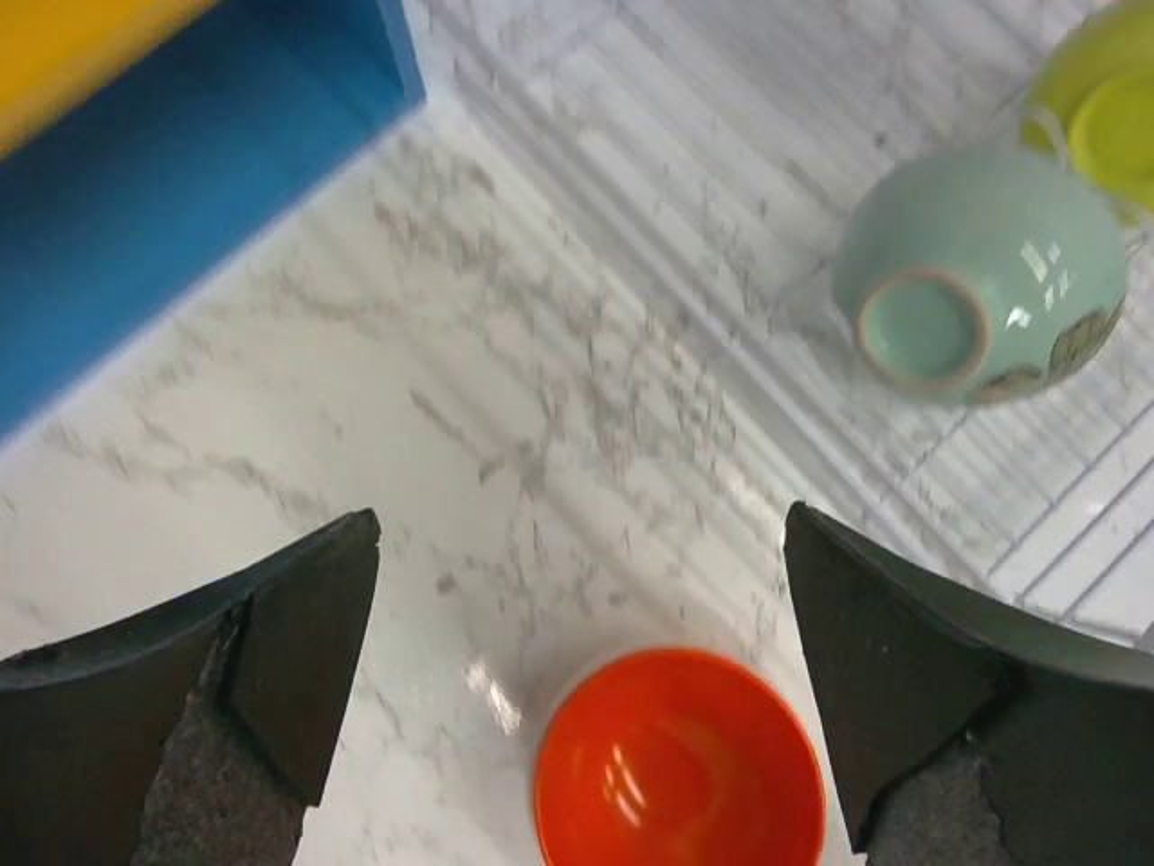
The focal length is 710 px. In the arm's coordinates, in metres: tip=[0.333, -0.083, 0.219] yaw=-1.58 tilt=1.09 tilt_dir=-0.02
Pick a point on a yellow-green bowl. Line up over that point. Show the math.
Yellow-green bowl: at (1095, 82)
Spot straight below the gripper: (578, 561)
Offset right in the picture ~ 0.234 m
Offset up in the picture ~ 0.208 m
Picture right, in the arm's axes = (cos(yaw), sin(yaw)) = (cos(-1.58), sin(-1.58)) = (-0.009, -1.000)
Picture up, in the arm's axes = (-sin(yaw), cos(yaw)) = (1.000, -0.009)
Move = offset right * picture right + offset up * picture up = 0.234 * (-0.009, -1.000) + 0.208 * (1.000, -0.009) = (0.206, -0.236) m
Target = tip + move = (0.333, -0.083) + (0.206, -0.236) = (0.539, -0.319) m
Length of the move = sqrt(0.206**2 + (-0.236)**2) = 0.313 m
Lined up before the move (within 0.02 m)? 0.313 >= 0.02, so no
